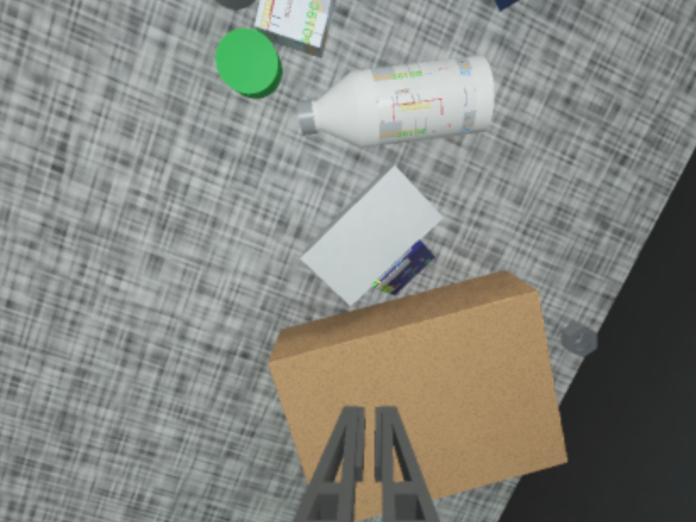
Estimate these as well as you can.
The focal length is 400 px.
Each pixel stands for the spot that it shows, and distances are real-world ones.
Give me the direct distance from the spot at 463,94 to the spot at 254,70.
183 mm
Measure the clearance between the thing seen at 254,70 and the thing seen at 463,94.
28 mm
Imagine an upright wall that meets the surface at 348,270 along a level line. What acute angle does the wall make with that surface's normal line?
0°
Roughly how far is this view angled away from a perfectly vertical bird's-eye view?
13°
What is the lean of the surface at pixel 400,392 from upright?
90°
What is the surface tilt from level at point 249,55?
0°
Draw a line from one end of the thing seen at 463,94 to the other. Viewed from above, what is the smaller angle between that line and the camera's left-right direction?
8°
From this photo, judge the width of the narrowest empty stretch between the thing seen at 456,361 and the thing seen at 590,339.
48 mm
